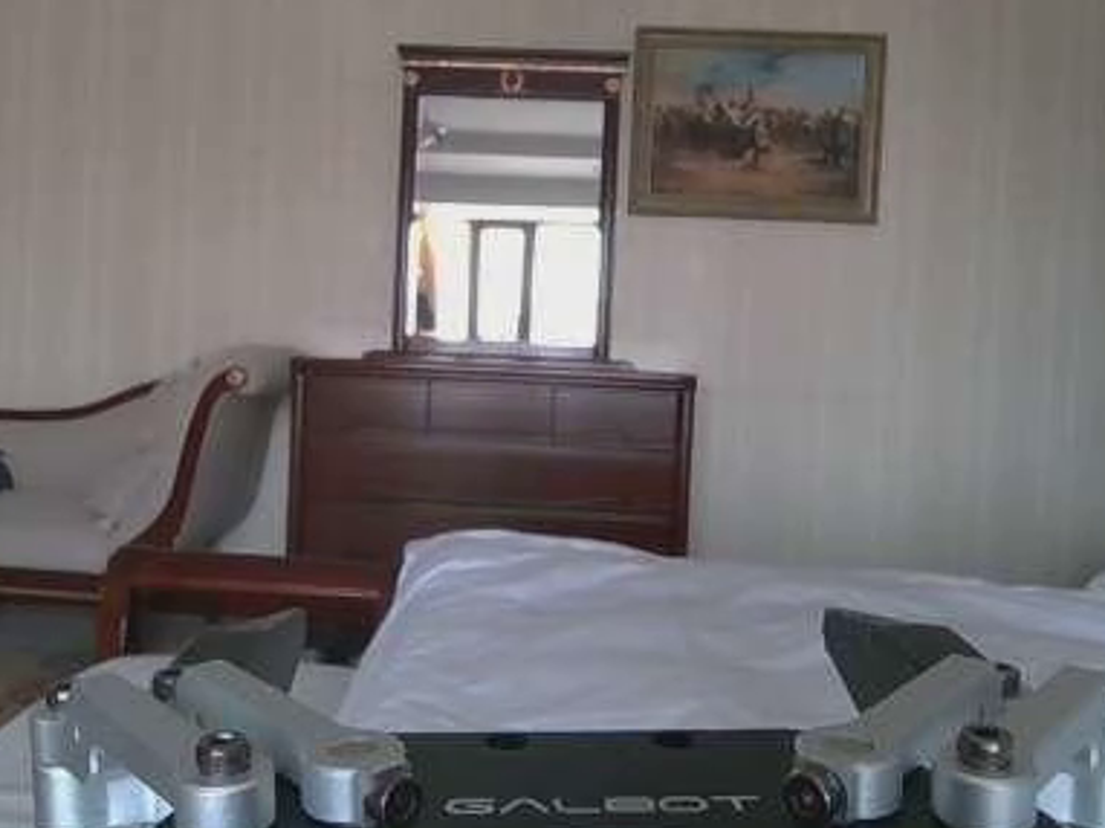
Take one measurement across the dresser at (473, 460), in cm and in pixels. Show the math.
Physical size: about 114.8 cm
Endpoints: (290, 460), (689, 460)
Size in pixels = 689 - 290 = 399 px
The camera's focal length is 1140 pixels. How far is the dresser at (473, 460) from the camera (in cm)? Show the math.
Distance from the camera = focal length * physical size / size in pixels = 1140 * 114.8 / 399 = 328.0 cm
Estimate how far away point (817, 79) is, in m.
3.693
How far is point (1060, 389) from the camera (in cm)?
369.2
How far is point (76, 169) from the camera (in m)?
3.792
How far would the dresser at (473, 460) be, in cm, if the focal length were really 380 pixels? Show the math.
Distance from the camera = focal length * physical size / size in pixels = 380 * 114.8 / 399 = 109.3 cm
